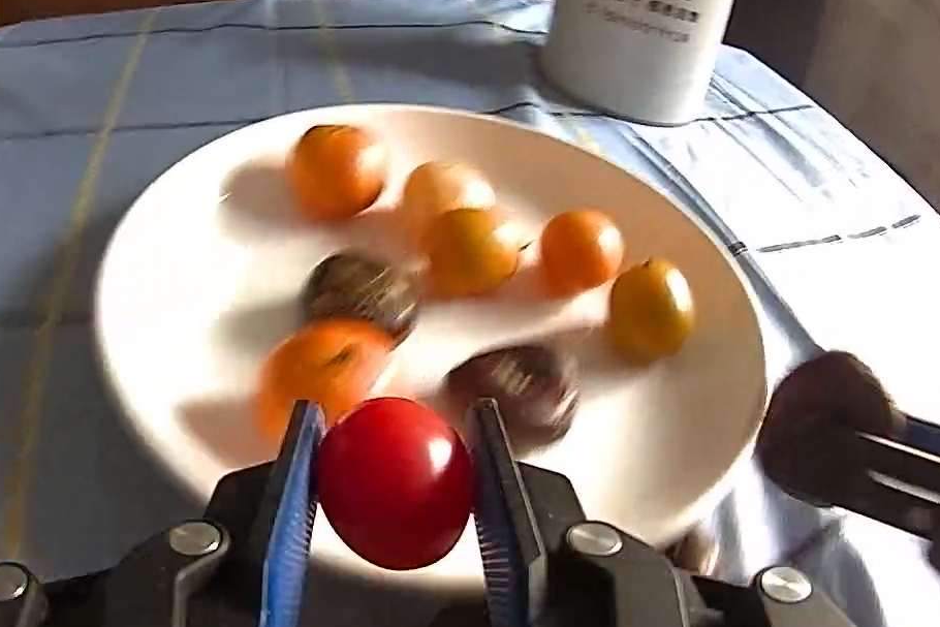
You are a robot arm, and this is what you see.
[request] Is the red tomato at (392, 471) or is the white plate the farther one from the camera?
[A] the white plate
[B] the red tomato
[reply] [A]
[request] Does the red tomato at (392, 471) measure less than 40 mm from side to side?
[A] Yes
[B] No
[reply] [A]
